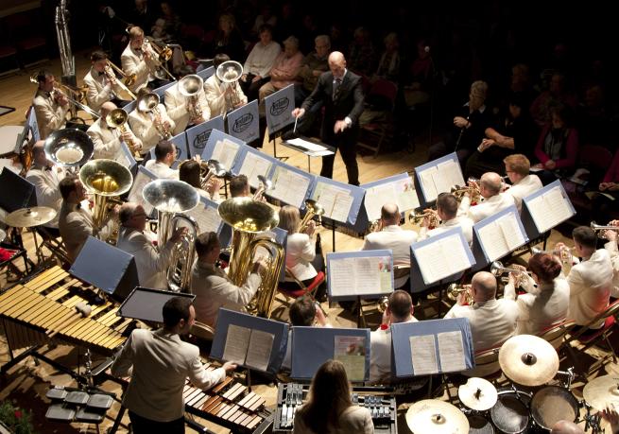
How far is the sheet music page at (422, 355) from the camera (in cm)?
511.7
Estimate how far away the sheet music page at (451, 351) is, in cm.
514.1
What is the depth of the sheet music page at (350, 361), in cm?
510.2
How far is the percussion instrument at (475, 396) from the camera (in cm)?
484.8
